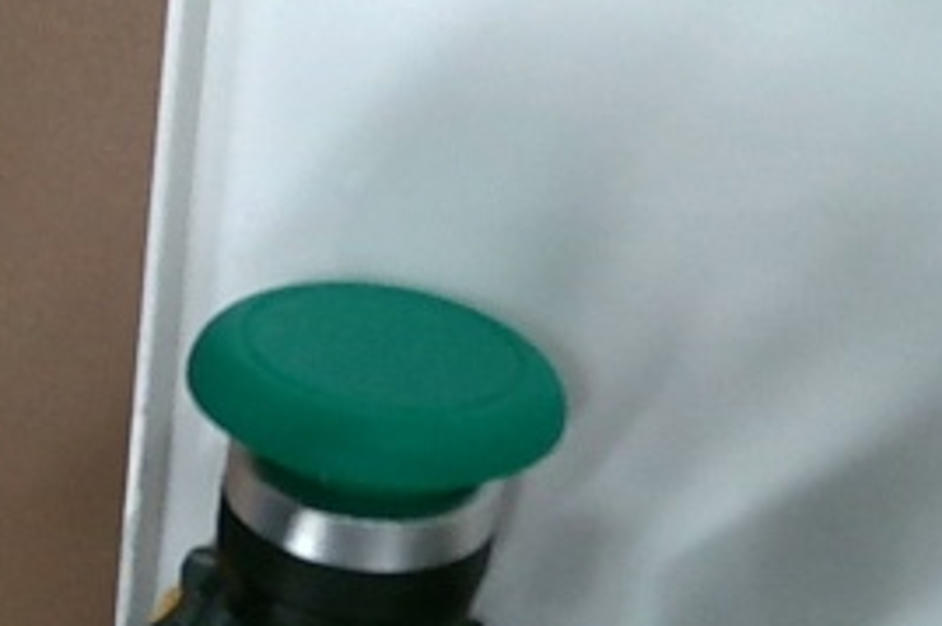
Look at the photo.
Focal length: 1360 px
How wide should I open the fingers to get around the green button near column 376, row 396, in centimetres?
Approximately 4.3 cm
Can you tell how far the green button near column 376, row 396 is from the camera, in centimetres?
Approximately 15.5 cm
